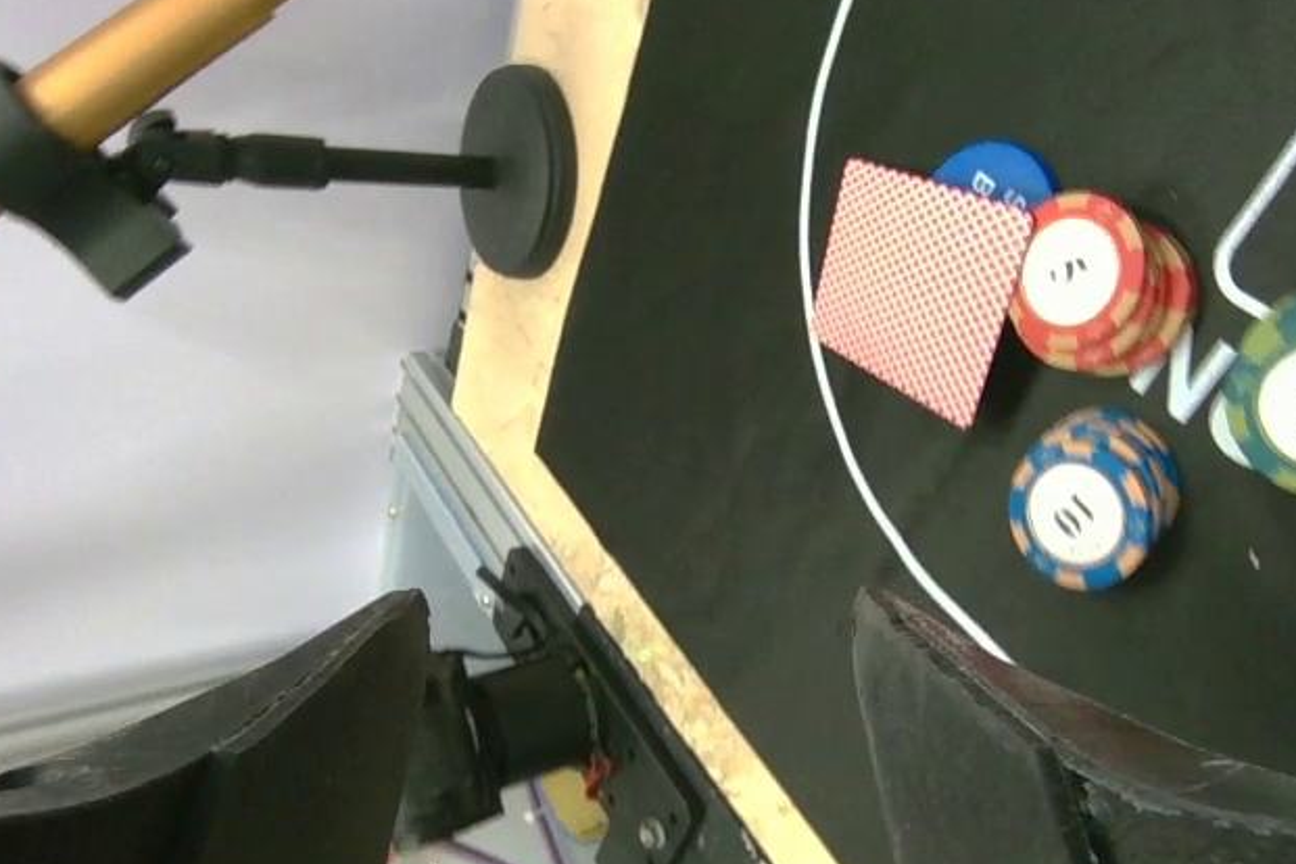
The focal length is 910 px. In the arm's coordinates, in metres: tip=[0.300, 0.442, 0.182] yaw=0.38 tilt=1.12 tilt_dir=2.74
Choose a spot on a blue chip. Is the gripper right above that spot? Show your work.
Blue chip: pixel (992, 168)
Where the gripper would land: (1125, 556)
Gap right in the image ≈ -0.049 m
Gap up in the image ≈ 0.107 m
Image right, in the arm's axes = (cos(yaw), sin(yaw)) = (cos(0.38), sin(0.38)) = (0.929, 0.371)
Image up, in the arm's axes = (-sin(yaw), cos(yaw)) = (-0.371, 0.929)
Move = gap right × image right + gap up × image up = -0.049 × (0.929, 0.371) + 0.107 × (-0.371, 0.929) = (-0.085, 0.081) m
New position = tip + move = (0.300, 0.442) + (-0.085, 0.081) = (0.215, 0.523) m
Length of the move = √((-0.085)² + 0.081²) = 0.117 m
Lined up (within 0.02 m)? 0.117 ≥ 0.02, so no
